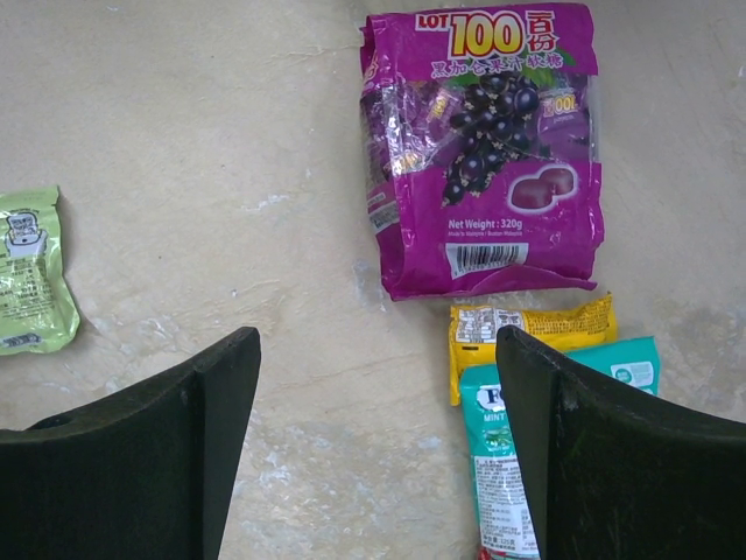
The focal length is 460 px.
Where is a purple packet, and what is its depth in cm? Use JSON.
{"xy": [485, 189], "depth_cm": 25.4}
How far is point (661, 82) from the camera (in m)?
0.328
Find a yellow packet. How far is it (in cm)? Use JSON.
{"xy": [586, 326], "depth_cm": 29.2}
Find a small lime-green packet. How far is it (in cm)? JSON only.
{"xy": [40, 320], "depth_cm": 26.3}
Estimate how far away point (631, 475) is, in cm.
7.0
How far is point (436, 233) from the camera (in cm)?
25.4
